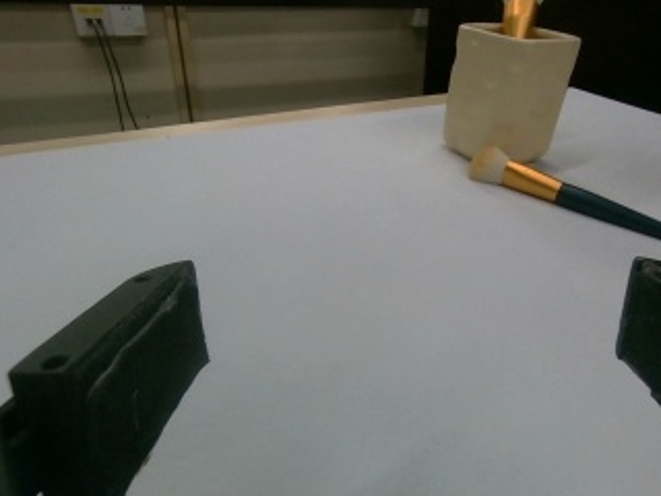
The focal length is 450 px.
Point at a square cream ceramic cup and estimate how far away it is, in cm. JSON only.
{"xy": [513, 71], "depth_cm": 35.1}
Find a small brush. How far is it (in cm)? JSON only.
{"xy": [494, 170], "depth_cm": 37.0}
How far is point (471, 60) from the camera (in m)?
0.374
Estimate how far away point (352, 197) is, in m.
0.340
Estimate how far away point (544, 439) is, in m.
0.179
